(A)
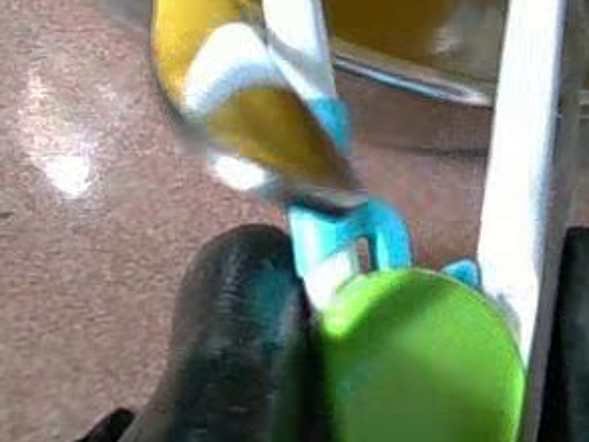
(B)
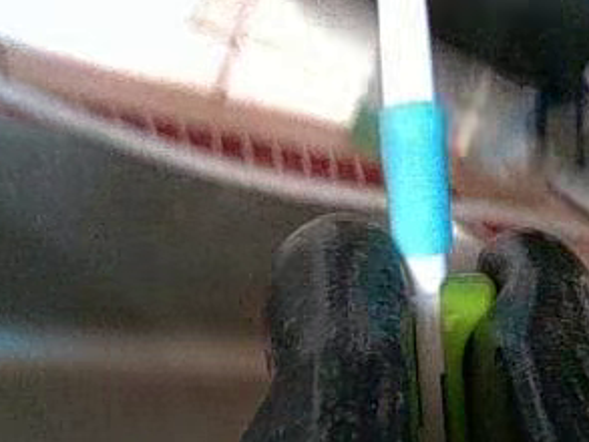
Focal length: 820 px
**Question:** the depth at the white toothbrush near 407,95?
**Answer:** approx. 10.4 centimeters

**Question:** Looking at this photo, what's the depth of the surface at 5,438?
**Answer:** approx. 43.5 centimeters

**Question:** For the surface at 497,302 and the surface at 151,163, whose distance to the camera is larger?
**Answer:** the surface at 151,163

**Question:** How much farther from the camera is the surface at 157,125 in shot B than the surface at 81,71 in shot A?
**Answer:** 31.5 centimeters

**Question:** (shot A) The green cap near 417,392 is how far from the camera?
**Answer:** approx. 7.9 centimeters

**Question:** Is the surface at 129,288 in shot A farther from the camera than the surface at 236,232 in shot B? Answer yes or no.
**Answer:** no

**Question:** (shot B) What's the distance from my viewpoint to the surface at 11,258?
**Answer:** approx. 44.7 centimeters

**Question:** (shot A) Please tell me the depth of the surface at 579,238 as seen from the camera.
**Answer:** approx. 8.8 centimeters

